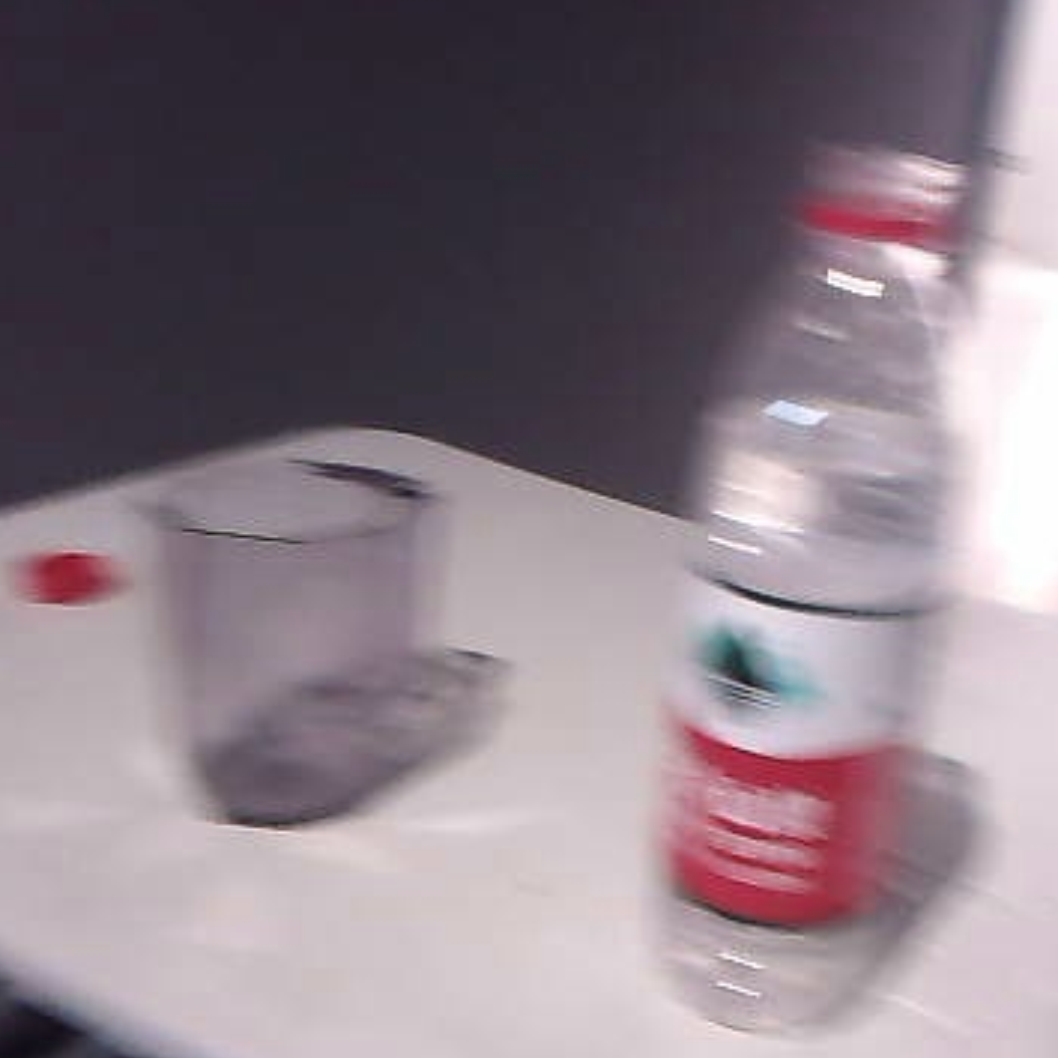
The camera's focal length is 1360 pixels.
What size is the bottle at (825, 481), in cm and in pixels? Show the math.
True span ≈ 23.3 cm
Edge pixels: (756, 1026), (868, 152)
Span in the image = √((868 − 756)² + (1026 − 152)²) = 881 px
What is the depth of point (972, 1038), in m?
0.382
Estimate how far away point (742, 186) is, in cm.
212.0
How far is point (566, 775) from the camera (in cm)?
49.5
